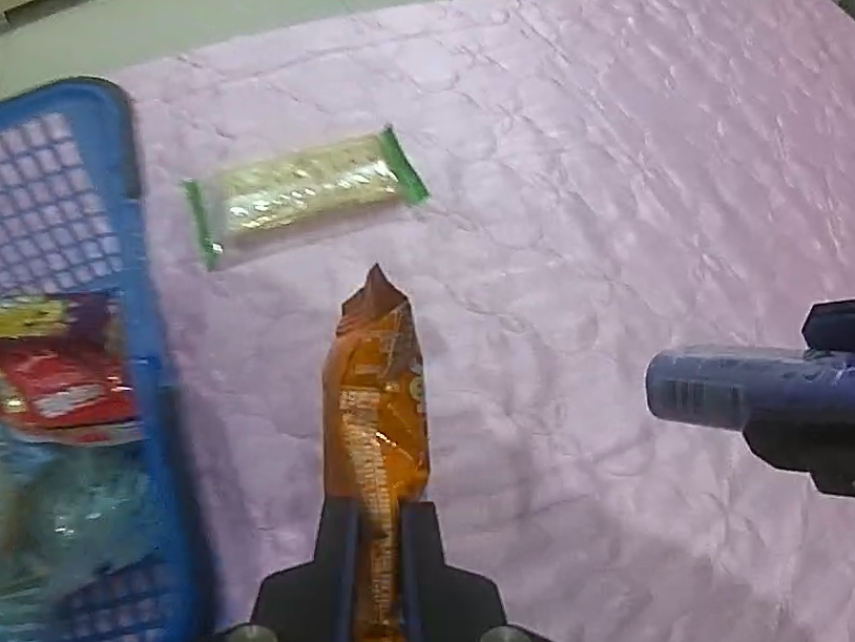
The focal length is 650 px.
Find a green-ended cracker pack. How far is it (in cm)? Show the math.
Location: (307, 190)
Edges: (194, 226), (408, 159)
Size in pixels = √((408 - 194)² + (226 - 159)²) = 224 px
True size ≈ 13.4 cm
Depth = focal length × true size / size in pixels = 650 × 13.4 / 224 = 38.9 cm
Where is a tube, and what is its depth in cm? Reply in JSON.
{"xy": [785, 384], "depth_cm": 12.9}
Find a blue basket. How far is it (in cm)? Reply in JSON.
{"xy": [145, 316], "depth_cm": 19.2}
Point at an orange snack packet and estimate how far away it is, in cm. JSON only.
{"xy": [378, 420], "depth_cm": 11.9}
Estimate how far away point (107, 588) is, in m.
0.26
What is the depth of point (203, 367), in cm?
32.4
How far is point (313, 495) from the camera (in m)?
0.29
